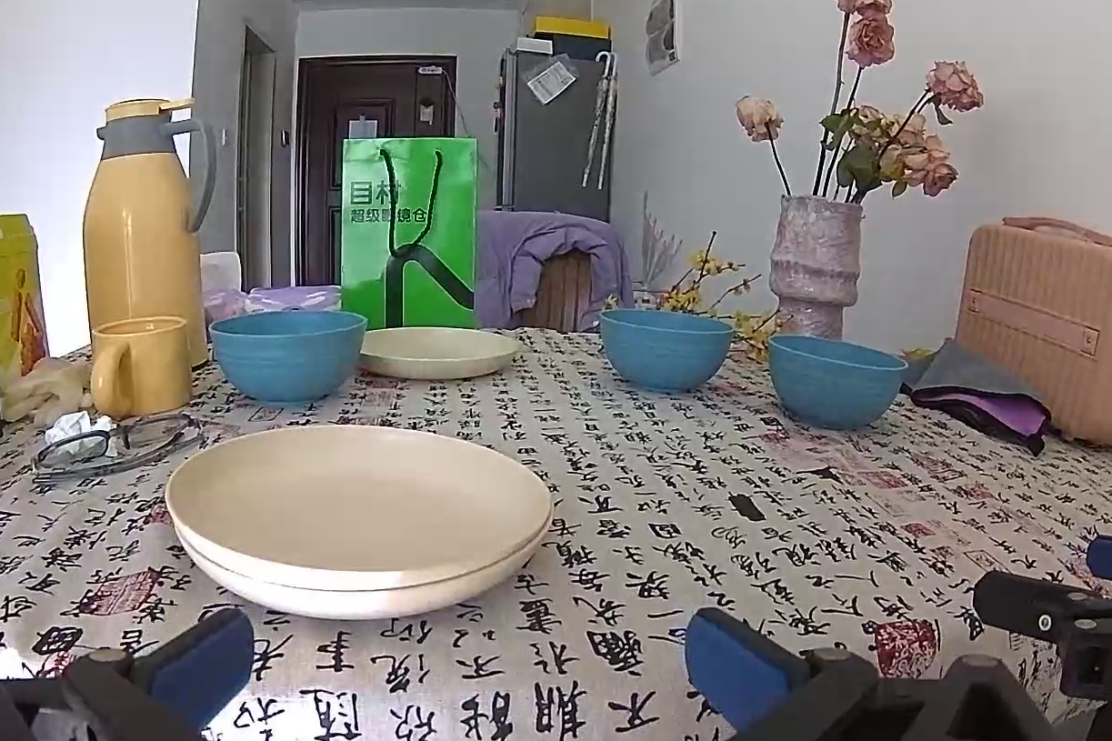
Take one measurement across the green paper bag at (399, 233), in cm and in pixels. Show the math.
Actual size ≈ 16.7 cm
Edge pixels: (342, 233), (475, 233)
Apparent size = 475 − 342 = 133 px
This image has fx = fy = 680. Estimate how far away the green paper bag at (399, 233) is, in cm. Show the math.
Distance = focal length × actual size / apparent size = 680 × 16.7 / 133 = 85.4 cm
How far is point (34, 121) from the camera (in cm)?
244.7
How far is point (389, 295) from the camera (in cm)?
84.0
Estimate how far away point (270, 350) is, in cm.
54.3
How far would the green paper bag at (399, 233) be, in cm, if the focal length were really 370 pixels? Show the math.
Distance = focal length × actual size / apparent size = 370 × 16.7 / 133 = 46.5 cm
